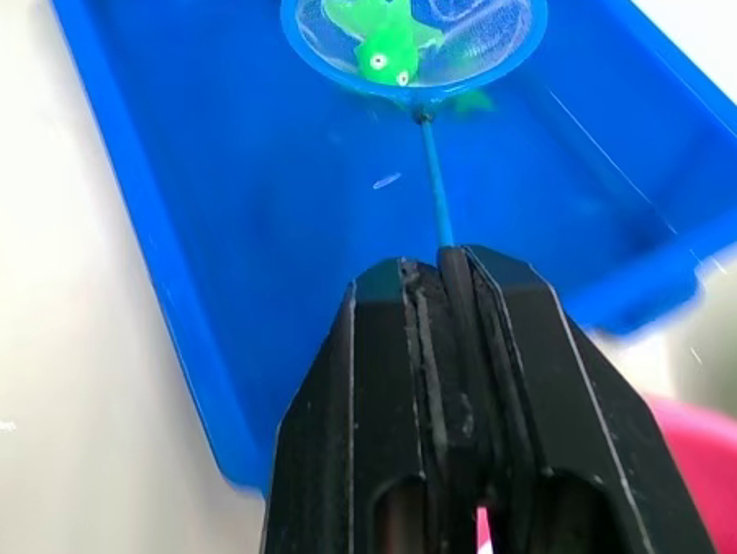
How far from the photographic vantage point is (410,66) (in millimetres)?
184

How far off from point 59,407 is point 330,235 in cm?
11.9

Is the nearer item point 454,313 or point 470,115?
point 454,313

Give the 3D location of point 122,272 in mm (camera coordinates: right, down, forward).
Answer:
(-99, -2, 263)

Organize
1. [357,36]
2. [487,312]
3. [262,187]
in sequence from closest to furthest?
[487,312] → [357,36] → [262,187]

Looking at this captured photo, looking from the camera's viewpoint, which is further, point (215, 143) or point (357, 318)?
point (215, 143)

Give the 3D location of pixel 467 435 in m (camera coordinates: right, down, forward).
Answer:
(0.009, 0.015, 0.061)

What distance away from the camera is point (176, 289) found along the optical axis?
0.583 feet

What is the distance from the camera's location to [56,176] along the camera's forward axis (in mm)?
286

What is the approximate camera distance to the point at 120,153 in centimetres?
20.4

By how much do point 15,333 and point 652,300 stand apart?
0.234 m

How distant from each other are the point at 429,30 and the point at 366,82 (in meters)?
0.029

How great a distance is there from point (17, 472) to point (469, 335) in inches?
8.69

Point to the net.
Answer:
(413,9)

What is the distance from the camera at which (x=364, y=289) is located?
7.6 cm

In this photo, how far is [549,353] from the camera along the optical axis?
0.212 feet

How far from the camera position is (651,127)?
0.226 meters

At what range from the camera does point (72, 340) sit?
255 mm
